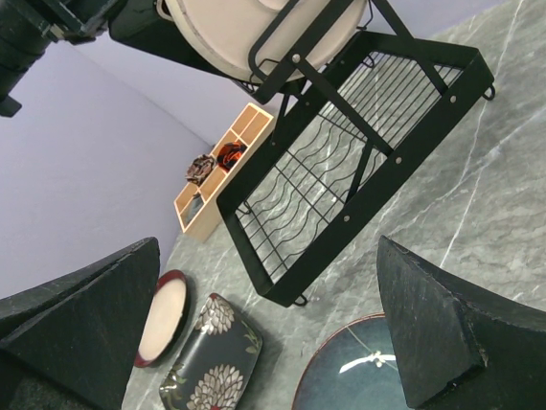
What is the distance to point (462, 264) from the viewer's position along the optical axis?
391mm

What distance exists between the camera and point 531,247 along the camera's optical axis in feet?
1.151

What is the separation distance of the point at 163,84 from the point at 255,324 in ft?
2.167

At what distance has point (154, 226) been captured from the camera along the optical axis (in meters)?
0.971

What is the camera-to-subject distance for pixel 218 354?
23.30 inches

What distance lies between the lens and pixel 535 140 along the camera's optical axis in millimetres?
397

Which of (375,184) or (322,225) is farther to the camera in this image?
(322,225)

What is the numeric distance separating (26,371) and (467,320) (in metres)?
0.088

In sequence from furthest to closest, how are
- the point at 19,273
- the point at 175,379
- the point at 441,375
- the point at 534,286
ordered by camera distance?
the point at 19,273
the point at 175,379
the point at 534,286
the point at 441,375

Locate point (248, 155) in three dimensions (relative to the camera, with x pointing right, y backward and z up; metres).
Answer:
(-0.050, -0.770, 0.101)

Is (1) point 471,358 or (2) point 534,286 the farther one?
(2) point 534,286

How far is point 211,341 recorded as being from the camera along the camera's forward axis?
615mm

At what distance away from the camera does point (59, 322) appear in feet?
0.277

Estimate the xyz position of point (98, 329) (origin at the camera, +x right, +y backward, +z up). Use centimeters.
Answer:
(-4.7, -10.2, -3.3)

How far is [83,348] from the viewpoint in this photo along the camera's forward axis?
0.309 ft

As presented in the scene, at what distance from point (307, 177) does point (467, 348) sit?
590 millimetres

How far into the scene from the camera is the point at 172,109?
103.3 centimetres

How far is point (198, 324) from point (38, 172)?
0.498 meters

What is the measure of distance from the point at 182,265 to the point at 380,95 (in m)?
0.552

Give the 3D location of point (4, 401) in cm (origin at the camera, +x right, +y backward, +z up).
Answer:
(-5.0, -7.1, -3.6)

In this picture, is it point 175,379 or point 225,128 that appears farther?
point 225,128

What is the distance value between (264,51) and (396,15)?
0.140 m

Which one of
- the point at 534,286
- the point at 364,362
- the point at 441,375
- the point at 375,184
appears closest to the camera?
the point at 441,375
